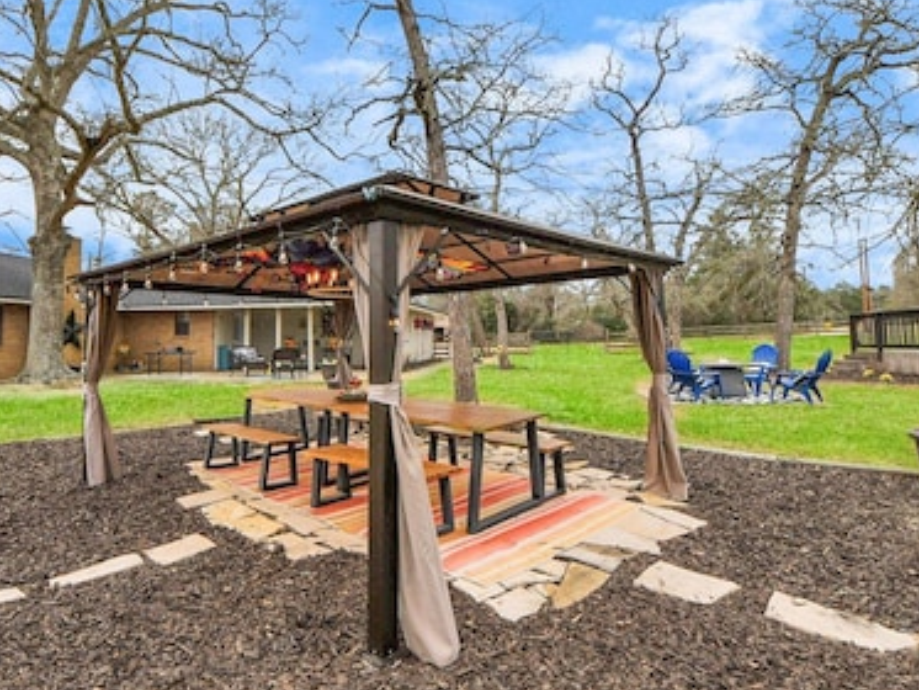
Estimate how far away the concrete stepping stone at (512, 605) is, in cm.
353.4
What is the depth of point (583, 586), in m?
3.764
